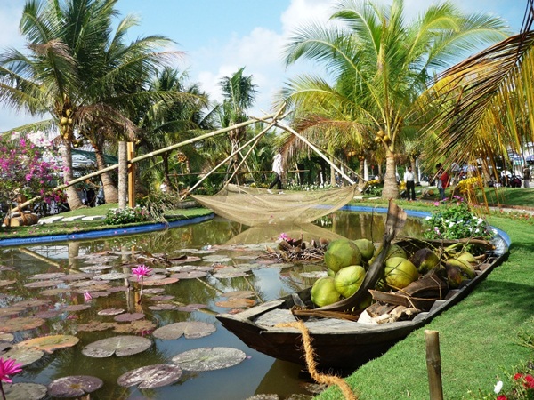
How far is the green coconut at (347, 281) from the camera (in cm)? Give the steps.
Edges: (349, 265), (349, 296)
Real size ≈ 22.5 cm
Apparent size = 296 - 265 = 31 px
Focal length ≈ 470 px
Depth = focal length × real size / apparent size = 470 × 22.5 / 31 = 341.1 cm
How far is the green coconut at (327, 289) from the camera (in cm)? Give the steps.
Edges: (311, 300), (337, 291)
Real size ≈ 20.5 cm
Apparent size = √((337 - 311)² + (300 - 291)²) = 28 px
Depth = focal length × real size / apparent size = 470 × 20.5 / 28 = 344.1 cm
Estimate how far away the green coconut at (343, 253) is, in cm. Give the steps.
Edges: (324, 260), (359, 249)
Real size ≈ 28.8 cm
Apparent size = √((359 - 324)² + (260 - 249)²) = 37 px
Depth = focal length × real size / apparent size = 470 × 28.8 / 37 = 365.8 cm
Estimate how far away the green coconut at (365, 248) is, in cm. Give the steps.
Edges: (357, 239), (368, 261)
Real size ≈ 20.6 cm
Apparent size = √((368 - 357)² + (261 - 239)²) = 25 px
Depth = focal length × real size / apparent size = 470 × 20.6 / 25 = 387.3 cm
